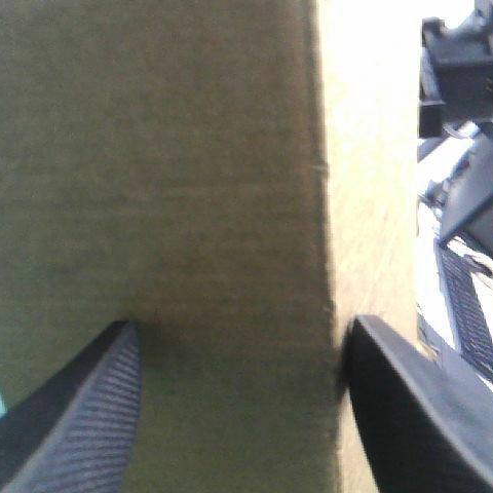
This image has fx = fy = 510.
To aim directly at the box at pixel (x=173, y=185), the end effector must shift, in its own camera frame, up.
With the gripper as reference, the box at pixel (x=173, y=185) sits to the left.
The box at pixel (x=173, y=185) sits 10 cm from the camera.
